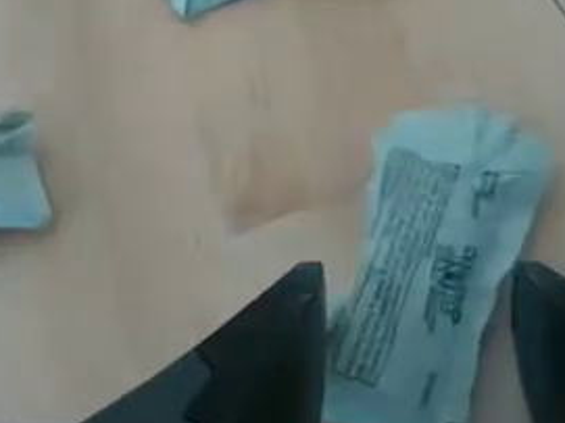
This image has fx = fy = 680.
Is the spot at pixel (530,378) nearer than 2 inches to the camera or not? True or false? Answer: False
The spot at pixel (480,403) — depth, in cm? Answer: 10.3
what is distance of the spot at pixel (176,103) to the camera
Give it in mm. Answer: 144
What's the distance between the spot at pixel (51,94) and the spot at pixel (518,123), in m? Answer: 0.100
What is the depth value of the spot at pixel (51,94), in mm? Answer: 154
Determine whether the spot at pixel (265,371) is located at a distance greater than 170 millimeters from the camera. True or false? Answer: False
